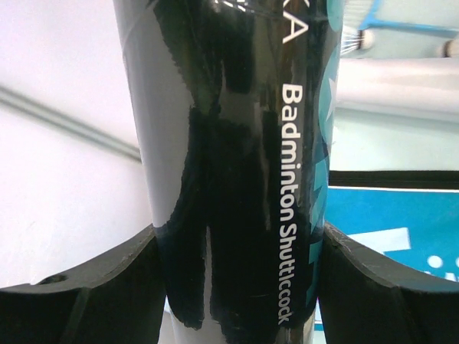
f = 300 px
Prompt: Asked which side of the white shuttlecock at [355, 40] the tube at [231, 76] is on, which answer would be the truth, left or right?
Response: left

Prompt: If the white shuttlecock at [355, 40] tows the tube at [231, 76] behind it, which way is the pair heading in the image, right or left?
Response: right

